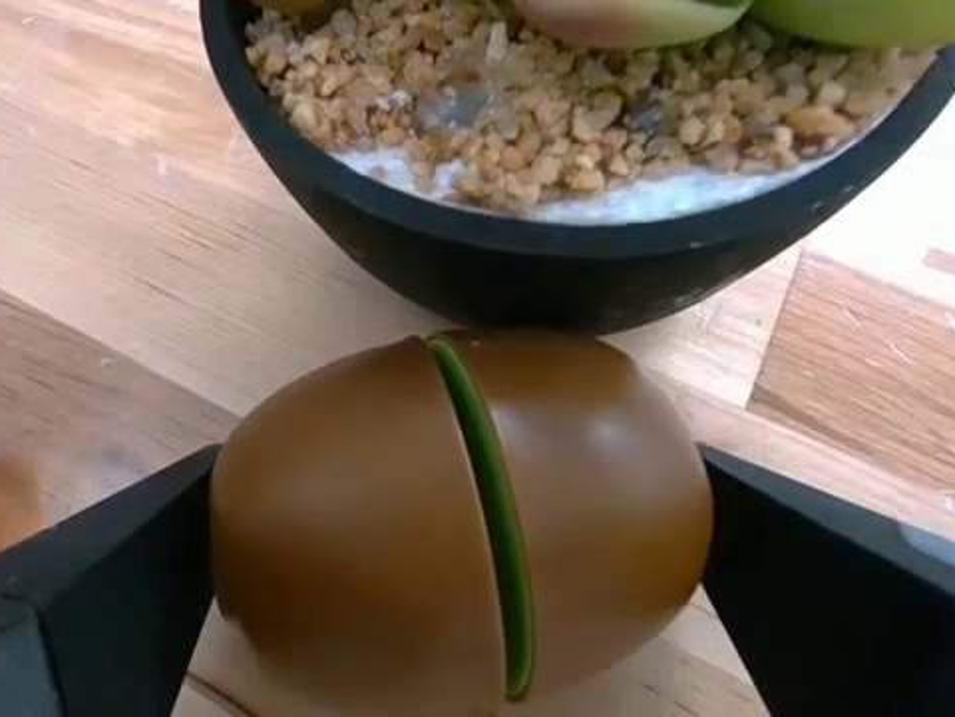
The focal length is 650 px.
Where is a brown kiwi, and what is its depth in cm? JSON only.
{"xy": [470, 520], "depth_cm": 7.2}
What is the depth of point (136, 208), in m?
0.148
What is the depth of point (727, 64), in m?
0.070
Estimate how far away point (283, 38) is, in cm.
8.3
